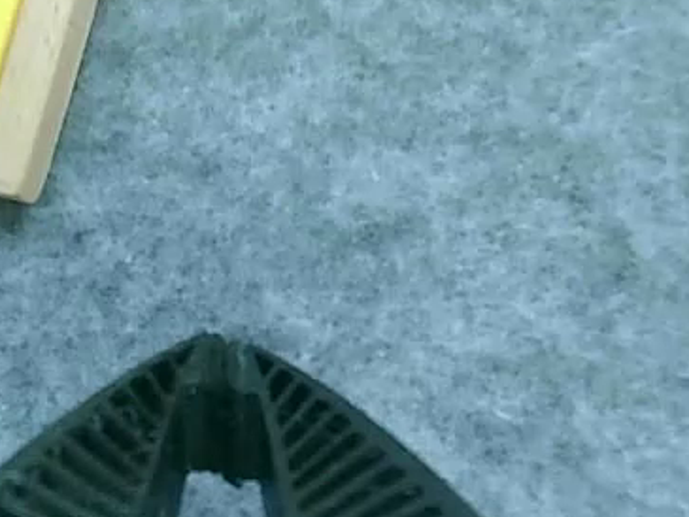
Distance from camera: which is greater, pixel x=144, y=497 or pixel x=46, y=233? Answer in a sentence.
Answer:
Pixel x=46, y=233, it's more distant.
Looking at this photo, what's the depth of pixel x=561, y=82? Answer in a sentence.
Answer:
It's 14.1 cm away.
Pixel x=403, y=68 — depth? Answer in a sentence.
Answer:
I'd say 14.3 cm.
